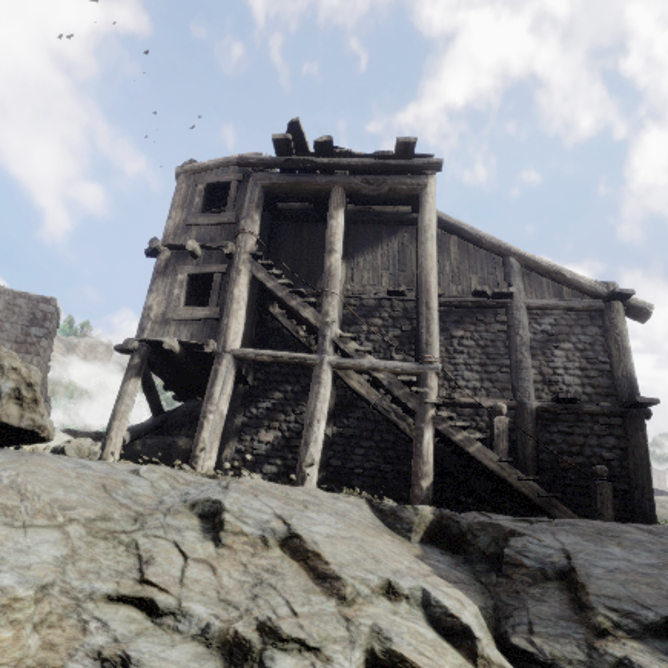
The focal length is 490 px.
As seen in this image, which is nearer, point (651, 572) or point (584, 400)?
point (651, 572)

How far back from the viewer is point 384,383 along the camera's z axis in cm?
1101

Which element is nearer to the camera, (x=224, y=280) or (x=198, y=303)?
(x=224, y=280)

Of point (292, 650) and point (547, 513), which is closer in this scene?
point (292, 650)

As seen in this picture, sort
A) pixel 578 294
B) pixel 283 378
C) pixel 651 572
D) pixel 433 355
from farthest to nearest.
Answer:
pixel 578 294
pixel 283 378
pixel 433 355
pixel 651 572

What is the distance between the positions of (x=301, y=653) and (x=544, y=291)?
39.9ft

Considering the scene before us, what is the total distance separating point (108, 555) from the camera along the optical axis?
205 inches

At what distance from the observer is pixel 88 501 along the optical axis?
5676 mm

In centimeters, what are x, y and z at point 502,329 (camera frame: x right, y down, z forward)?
(443, -6, 1385)

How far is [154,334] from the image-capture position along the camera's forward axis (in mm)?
11809

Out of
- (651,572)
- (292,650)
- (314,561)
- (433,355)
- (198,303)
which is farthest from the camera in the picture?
(198,303)

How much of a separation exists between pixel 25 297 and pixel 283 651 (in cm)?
2173

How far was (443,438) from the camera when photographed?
1076 centimetres

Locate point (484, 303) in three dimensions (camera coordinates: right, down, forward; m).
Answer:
(4.01, -0.77, 14.12)

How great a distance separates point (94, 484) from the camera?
6.10 m

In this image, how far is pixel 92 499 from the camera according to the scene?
228 inches

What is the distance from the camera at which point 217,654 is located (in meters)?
4.62

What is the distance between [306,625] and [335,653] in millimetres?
407

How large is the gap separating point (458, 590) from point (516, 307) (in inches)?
359

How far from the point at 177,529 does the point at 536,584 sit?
16.6 ft

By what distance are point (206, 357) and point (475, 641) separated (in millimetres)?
9009

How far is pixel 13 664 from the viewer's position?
3.76 m

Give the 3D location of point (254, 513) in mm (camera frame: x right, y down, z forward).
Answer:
(-1082, 2422, 6323)
